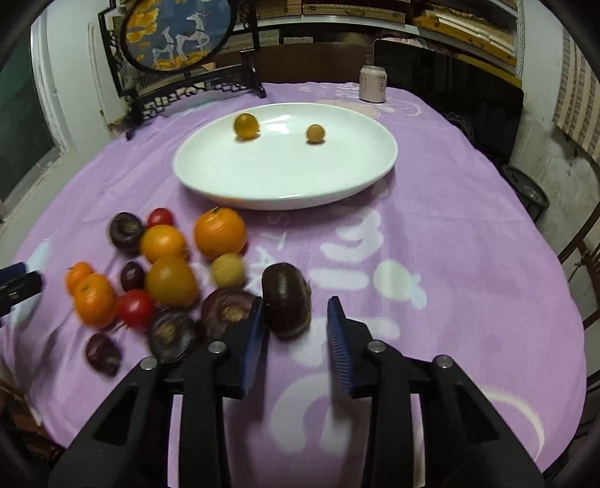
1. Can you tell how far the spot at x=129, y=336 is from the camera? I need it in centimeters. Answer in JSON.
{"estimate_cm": 12.8}
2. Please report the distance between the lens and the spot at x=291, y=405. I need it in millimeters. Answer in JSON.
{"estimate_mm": 103}
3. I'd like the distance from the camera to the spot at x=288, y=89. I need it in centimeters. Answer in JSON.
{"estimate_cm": 53.3}
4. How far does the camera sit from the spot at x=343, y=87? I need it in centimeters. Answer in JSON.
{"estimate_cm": 54.2}
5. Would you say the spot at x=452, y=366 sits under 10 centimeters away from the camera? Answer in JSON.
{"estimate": true}
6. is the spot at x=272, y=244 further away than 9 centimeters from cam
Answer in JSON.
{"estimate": true}
